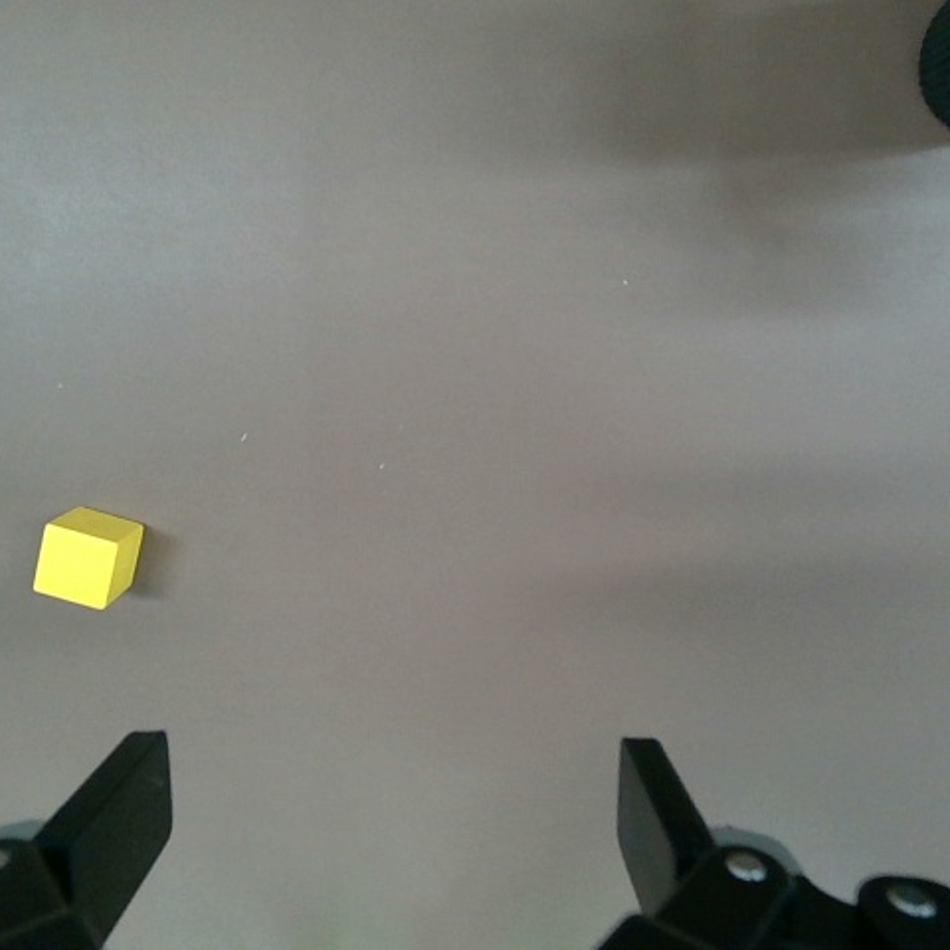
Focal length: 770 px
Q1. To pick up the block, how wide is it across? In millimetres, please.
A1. 61 mm.

